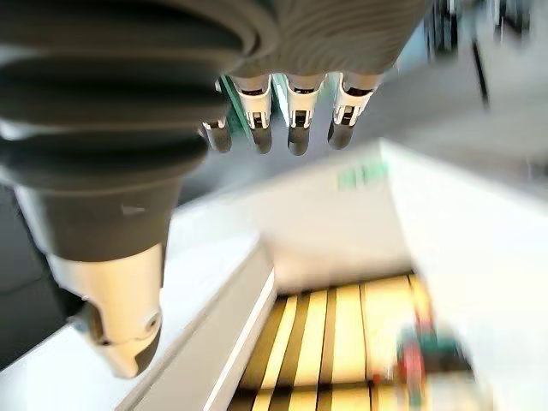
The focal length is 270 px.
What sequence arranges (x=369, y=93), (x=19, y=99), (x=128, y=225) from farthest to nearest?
(x=369, y=93) > (x=128, y=225) > (x=19, y=99)

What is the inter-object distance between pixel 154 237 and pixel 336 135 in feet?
0.48

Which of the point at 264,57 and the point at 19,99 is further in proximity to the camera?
the point at 264,57

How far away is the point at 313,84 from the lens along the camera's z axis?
0.13 m

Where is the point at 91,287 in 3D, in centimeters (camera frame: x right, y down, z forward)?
(-4.6, 1.9, 7.4)

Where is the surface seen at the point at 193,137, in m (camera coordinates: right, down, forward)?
(-0.018, -0.021, 0.070)

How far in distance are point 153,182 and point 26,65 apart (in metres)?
0.03

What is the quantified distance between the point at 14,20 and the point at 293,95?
4.87 inches

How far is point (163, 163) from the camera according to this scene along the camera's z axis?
0.205ft

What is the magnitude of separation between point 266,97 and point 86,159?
0.385 feet

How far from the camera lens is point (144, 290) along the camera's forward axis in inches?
3.23

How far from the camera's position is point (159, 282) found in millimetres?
88

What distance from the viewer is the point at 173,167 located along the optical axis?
64 mm

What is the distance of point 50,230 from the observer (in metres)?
0.06

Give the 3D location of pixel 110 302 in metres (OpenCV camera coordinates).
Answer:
(-0.043, 0.024, 0.078)

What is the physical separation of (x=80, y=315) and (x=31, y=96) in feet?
0.20

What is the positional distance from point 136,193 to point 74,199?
13 mm

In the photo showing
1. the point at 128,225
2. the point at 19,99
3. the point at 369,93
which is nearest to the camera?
the point at 19,99

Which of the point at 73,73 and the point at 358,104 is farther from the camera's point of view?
the point at 358,104

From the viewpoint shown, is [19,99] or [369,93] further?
[369,93]

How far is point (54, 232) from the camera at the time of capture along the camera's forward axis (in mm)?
65

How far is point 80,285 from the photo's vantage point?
74mm

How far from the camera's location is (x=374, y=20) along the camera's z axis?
70mm
